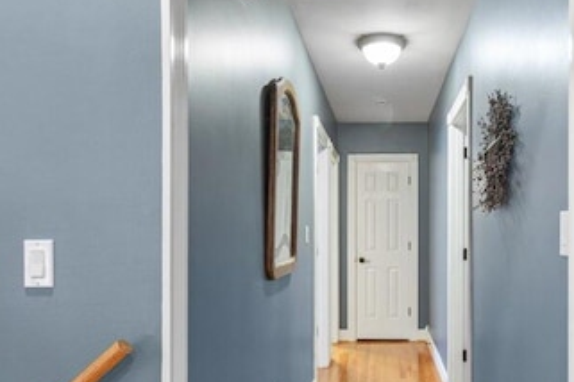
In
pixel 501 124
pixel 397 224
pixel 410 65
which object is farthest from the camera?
pixel 397 224

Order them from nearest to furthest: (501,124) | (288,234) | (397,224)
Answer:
(501,124), (288,234), (397,224)

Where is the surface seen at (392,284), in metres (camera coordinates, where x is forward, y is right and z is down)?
(6.27, 1.11, 0.99)

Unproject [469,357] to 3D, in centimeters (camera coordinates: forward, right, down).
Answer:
(331, 103, 95)

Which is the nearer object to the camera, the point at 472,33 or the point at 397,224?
the point at 472,33

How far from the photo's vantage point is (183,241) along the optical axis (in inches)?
62.1

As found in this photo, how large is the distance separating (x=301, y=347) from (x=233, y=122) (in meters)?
1.99

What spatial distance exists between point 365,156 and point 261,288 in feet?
12.9

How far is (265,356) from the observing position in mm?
2753

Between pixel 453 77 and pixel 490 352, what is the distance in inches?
85.3

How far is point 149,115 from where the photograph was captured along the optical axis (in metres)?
1.56

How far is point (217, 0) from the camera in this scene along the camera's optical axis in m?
2.09

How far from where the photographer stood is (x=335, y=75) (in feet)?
15.4

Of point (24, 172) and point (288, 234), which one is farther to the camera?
point (288, 234)

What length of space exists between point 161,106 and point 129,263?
1.27 ft

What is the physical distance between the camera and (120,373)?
1.54m

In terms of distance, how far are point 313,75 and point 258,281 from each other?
2.24m

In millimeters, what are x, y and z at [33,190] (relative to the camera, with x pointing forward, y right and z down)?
(1611, -596, 1)

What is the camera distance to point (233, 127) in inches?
88.4

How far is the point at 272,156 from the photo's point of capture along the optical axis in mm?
2732

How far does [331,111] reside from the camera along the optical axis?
19.3 ft

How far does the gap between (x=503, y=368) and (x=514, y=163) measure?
85cm

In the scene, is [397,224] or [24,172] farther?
[397,224]
